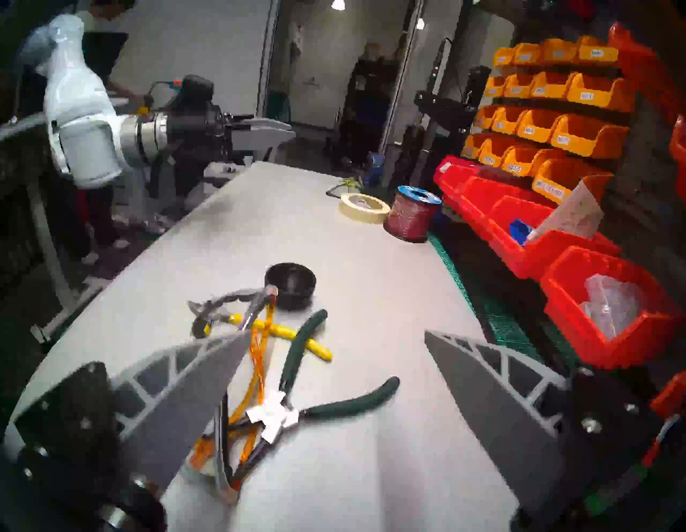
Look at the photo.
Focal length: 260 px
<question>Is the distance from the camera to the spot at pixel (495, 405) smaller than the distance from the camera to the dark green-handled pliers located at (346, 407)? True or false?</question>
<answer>true</answer>
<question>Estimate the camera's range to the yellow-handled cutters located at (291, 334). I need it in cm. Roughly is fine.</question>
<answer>Depth: 25 cm.</answer>
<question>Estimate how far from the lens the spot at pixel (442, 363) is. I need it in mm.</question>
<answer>That's 97 mm.</answer>
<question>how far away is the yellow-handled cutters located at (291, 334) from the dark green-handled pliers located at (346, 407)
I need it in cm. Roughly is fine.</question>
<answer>approx 9 cm</answer>
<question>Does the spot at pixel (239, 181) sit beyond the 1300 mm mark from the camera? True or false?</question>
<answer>false</answer>
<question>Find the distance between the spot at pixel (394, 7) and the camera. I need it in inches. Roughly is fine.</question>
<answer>It's roughly 113 in from the lens.</answer>
